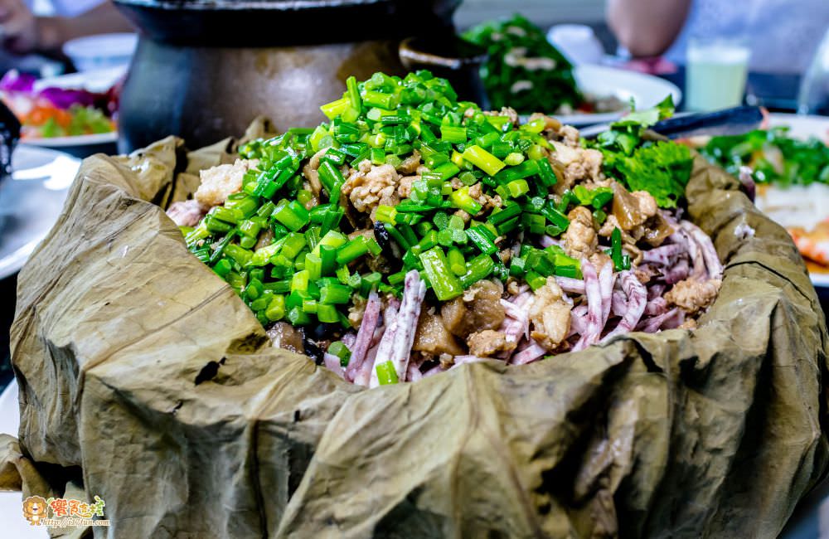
Q: How far off is the white plate at (618, 90) from whoever took this picture, in m? Roughly is fine.
A: 1.05 meters
Q: Check whether the serving spoon lies at a greater depth than the glass of milky drink at (715, 73). (yes/no)
A: no
Q: How far is it from the serving spoon at (699, 124) over to the glass of milky drink at (715, 73), in m? Roughly is fine.
A: 0.44 meters
Q: is the spot at (765, 459) more distant from the lens than the white bowl at (101, 50)
(yes/no)
A: no
Q: Ranking the spot at (424, 292) and the spot at (0, 118) by distance from the camera, which comes out farther?
A: the spot at (0, 118)
